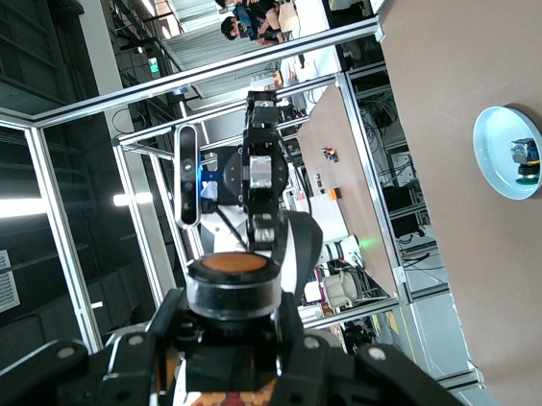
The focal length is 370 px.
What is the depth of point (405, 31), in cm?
100.9
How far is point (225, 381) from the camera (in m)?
0.143
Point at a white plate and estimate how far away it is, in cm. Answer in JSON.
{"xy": [500, 125], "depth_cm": 71.0}
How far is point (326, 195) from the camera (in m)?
2.740
